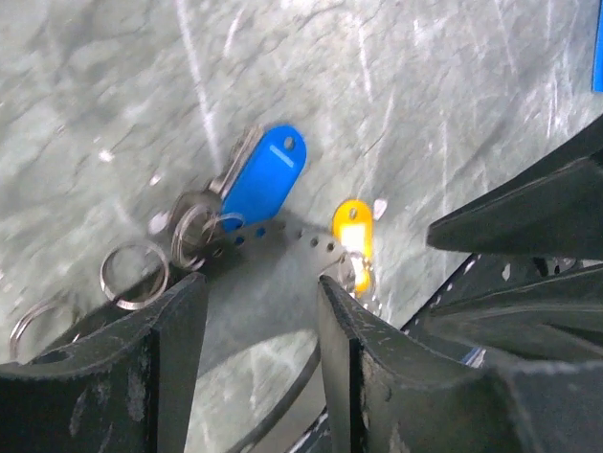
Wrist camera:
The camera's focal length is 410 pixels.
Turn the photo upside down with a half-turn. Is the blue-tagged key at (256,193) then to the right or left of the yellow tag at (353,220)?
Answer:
right
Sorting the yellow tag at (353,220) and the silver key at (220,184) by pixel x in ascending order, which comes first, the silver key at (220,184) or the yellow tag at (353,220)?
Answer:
the silver key
